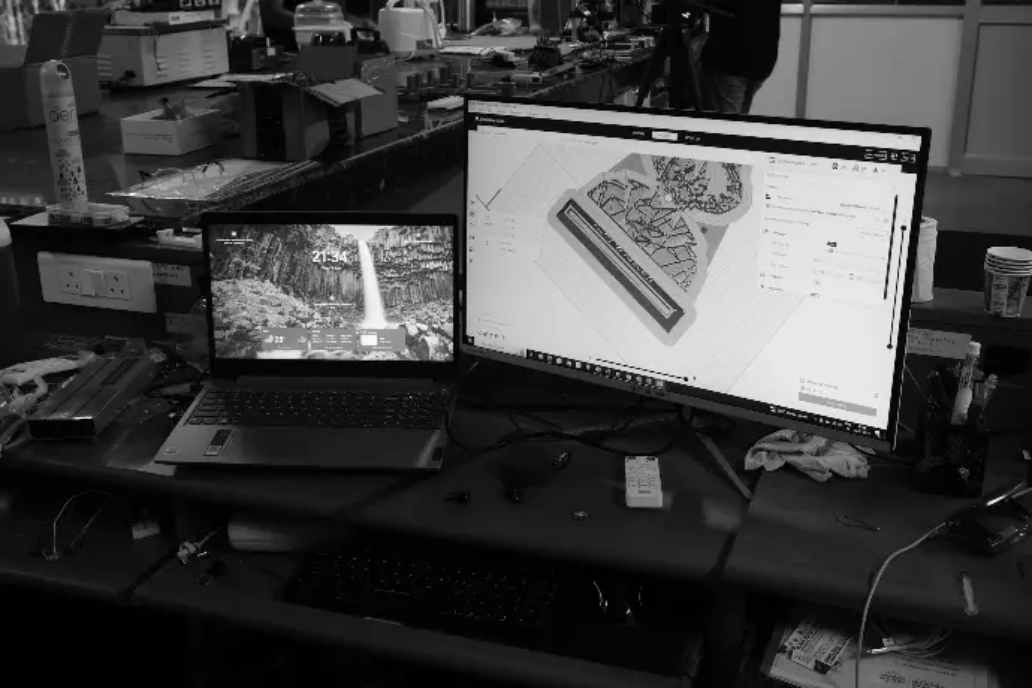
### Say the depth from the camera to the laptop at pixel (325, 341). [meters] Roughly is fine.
2.3 metres, roughly.

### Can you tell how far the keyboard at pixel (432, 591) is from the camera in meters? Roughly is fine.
The keyboard at pixel (432, 591) sits about 2.1 metres away.

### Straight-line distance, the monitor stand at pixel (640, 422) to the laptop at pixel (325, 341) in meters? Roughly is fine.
It's about 0.5 metres.

